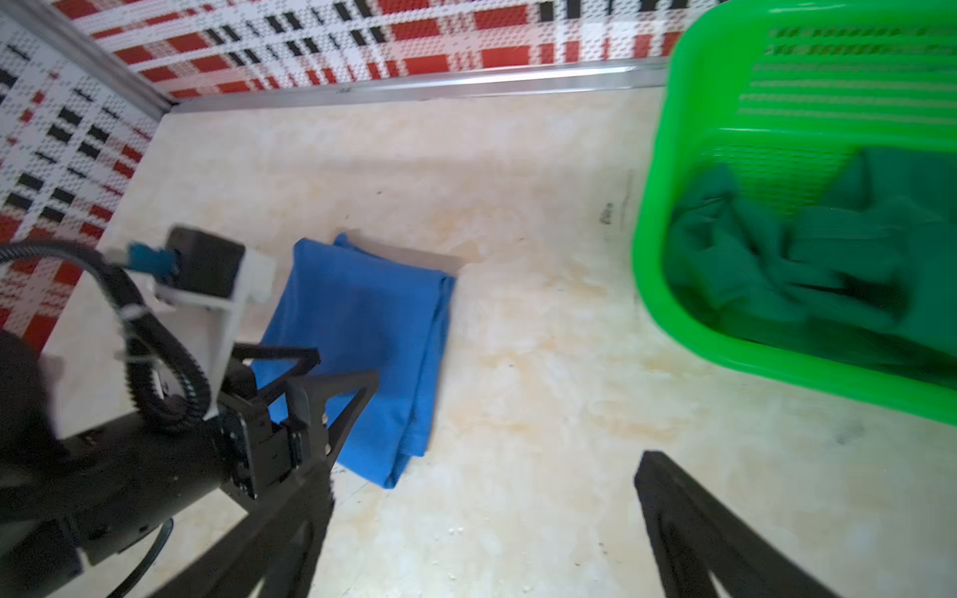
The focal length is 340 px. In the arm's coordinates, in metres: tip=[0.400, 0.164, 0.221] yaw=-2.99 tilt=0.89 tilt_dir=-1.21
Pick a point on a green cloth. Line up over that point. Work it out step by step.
Green cloth: at (835, 283)
Going straight down, the gripper lands at: (538, 456)
Offset right in the picture ≈ 0.197 m
Offset up in the picture ≈ 0.095 m
Picture right, in the arm's axes = (cos(yaw), sin(yaw)) = (cos(-2.99), sin(-2.99)) = (-0.989, -0.151)
Picture up, in the arm's axes = (-sin(yaw), cos(yaw)) = (0.151, -0.989)
Move = offset right × picture right + offset up × picture up = 0.197 × (-0.989, -0.151) + 0.095 × (0.151, -0.989) = (-0.180, -0.124) m
Goal = tip + move = (0.400, 0.164) + (-0.180, -0.124) = (0.220, 0.040) m
Distance to move = √((-0.180)² + (-0.124)²) = 0.219 m
Lined up already (within 0.02 m)? 0.219 ≥ 0.02, so no
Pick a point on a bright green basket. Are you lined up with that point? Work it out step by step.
Bright green basket: at (802, 81)
Going straight down, the gripper lands at: (538, 456)
Offset right in the picture ≈ 0.236 m
Offset up in the picture ≈ 0.262 m
Picture right, in the arm's axes = (cos(yaw), sin(yaw)) = (cos(-2.99), sin(-2.99)) = (-0.989, -0.151)
Picture up, in the arm's axes = (-sin(yaw), cos(yaw)) = (0.151, -0.989)
Move = offset right × picture right + offset up × picture up = 0.236 × (-0.989, -0.151) + 0.262 × (0.151, -0.989) = (-0.194, -0.295) m
Goal = tip + move = (0.400, 0.164) + (-0.194, -0.295) = (0.206, -0.131) m
Distance to move = √((-0.194)² + (-0.295)²) = 0.353 m
Lined up (within 0.02 m)? 0.353 ≥ 0.02, so no
